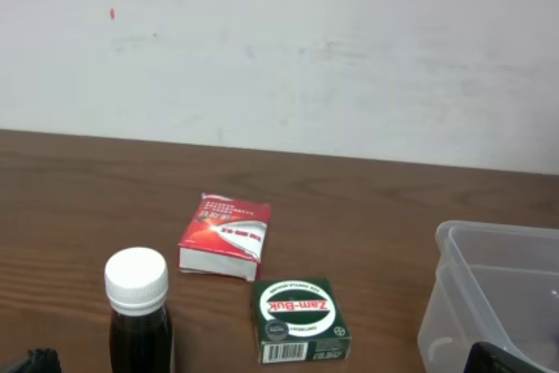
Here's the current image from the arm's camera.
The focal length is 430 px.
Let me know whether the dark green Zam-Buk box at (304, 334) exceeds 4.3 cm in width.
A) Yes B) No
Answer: A)
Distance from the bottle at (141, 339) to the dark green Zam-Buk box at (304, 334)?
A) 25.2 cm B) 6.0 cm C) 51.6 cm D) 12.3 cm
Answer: D)
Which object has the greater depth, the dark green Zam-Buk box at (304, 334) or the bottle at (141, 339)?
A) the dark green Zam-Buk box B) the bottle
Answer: A)
